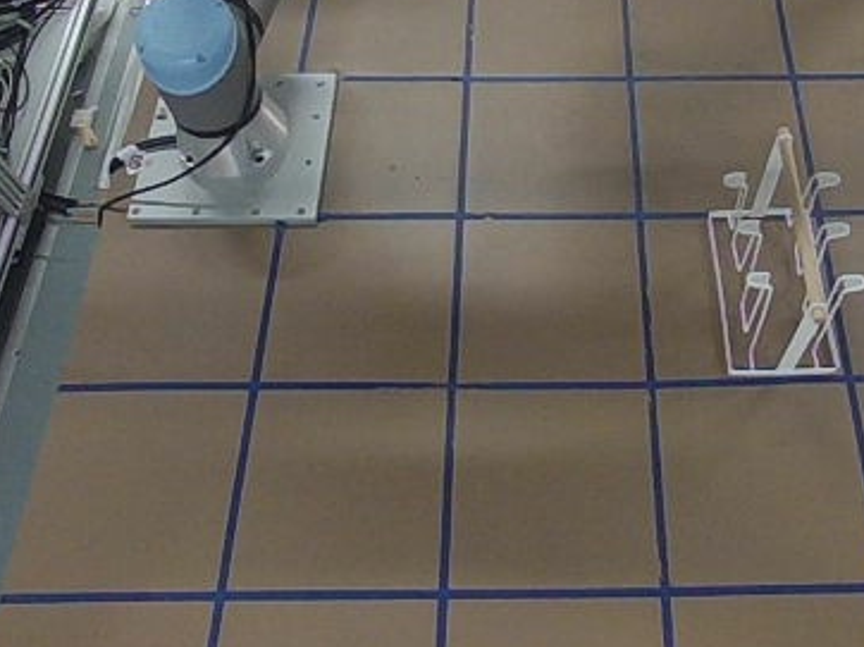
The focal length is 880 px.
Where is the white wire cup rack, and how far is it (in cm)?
(776, 311), 110.5 cm
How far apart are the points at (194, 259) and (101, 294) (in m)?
0.12
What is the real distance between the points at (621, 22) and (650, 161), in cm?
26.4
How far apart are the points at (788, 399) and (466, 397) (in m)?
0.39
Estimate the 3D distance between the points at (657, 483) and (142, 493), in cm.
58.9
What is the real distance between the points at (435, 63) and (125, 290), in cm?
53.5
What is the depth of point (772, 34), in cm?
134.2
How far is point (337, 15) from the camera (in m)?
1.36
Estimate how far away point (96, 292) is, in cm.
112.4
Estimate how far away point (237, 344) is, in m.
1.09
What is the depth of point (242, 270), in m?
1.14
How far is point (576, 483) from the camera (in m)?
1.00
